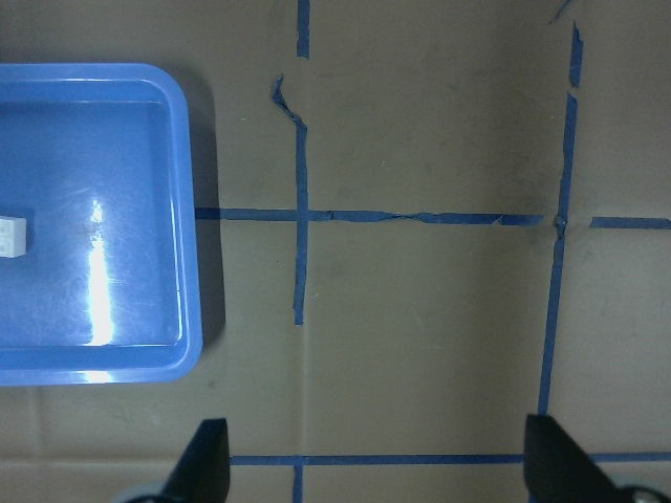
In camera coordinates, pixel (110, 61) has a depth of 0.404 meters.
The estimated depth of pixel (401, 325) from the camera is 0.455 meters.
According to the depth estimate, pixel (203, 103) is 0.413 meters from the camera.
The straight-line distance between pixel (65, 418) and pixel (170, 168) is 0.257 meters.
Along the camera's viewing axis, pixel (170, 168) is 0.420 meters out.
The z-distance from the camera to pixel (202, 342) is 0.448 meters.
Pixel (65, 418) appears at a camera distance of 0.455 meters.
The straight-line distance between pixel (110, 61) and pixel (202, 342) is 0.254 meters.
